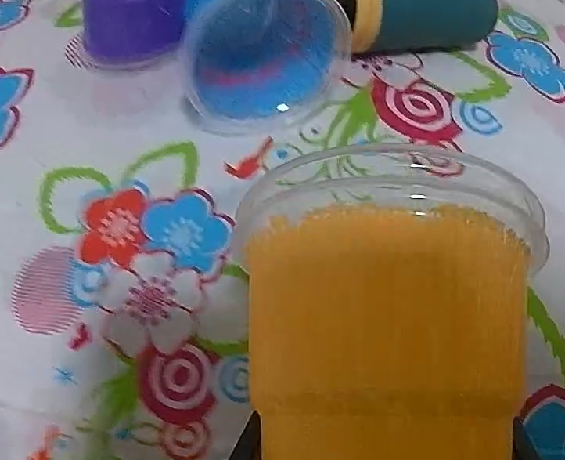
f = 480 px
| point x=188, y=223 camera distance (m) | 0.196 |
| point x=239, y=263 camera range (m) | 0.186 |
| the yellow cap @ x=371, y=6 depth from viewpoint (m) | 0.236 |
